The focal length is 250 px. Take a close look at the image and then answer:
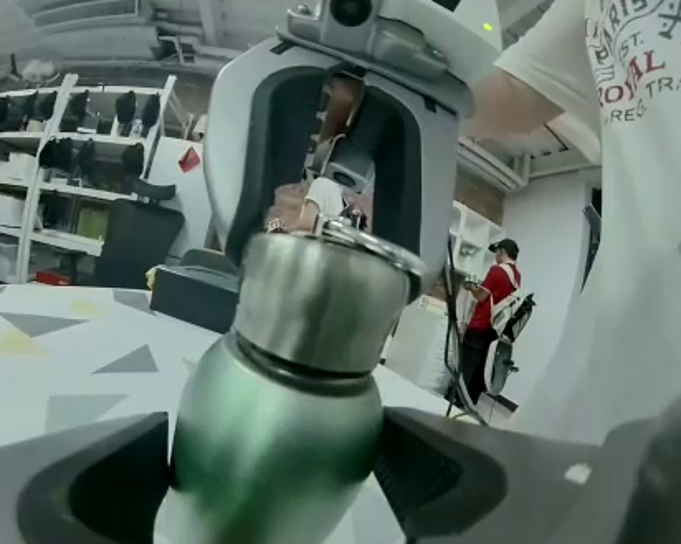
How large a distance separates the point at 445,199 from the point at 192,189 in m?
1.826

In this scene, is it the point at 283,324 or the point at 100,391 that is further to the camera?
the point at 100,391

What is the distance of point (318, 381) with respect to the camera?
79mm

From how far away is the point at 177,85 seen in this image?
6.104ft

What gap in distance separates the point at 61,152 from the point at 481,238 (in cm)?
422.3

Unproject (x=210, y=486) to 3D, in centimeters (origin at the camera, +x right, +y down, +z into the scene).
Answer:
(-4.3, 7.9, 6.3)

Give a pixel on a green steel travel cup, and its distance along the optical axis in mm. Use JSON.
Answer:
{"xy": [268, 453], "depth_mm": 66}

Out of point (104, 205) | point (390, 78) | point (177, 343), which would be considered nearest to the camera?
point (390, 78)

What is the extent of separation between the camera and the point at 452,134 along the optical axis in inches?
4.28

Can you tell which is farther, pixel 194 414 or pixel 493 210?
pixel 493 210

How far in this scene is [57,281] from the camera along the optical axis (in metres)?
1.185

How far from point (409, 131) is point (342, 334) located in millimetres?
91

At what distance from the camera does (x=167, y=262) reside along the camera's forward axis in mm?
1454

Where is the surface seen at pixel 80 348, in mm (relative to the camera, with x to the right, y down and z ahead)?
(-238, 69, 145)

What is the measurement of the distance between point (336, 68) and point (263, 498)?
181 millimetres

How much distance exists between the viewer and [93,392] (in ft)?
0.360

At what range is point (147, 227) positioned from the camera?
1274 millimetres

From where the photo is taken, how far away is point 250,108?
0.267 feet
